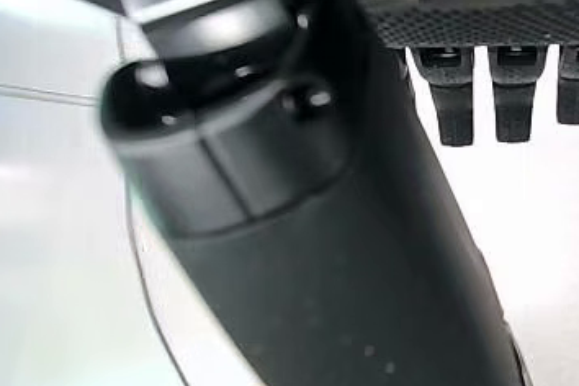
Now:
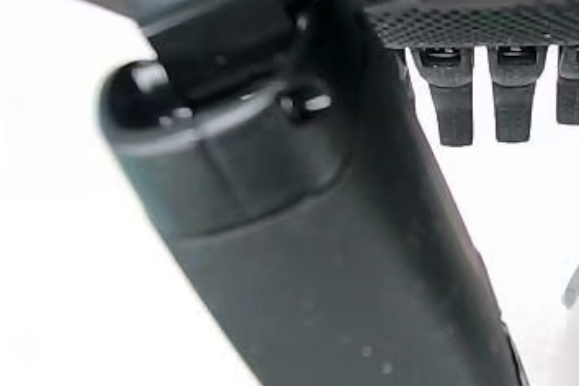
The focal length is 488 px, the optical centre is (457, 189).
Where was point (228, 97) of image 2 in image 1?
on the gripper
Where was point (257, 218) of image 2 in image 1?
on the gripper
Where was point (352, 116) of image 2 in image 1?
on the gripper
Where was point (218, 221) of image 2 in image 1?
on the gripper
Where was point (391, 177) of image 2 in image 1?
on the gripper
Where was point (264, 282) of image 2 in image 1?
on the gripper
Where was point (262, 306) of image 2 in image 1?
on the gripper
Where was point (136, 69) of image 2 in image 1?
on the gripper
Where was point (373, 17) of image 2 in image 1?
on the gripper
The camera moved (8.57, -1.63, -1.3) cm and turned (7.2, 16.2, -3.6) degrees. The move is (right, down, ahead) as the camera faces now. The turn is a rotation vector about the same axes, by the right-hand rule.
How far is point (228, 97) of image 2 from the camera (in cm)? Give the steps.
Match in image 1: it moves with the camera, so can't triangulate
Estimated depth ≈ 6.0 cm
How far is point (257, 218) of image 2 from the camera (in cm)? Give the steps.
Match in image 1: it moves with the camera, so can't triangulate
Estimated depth ≈ 6.6 cm
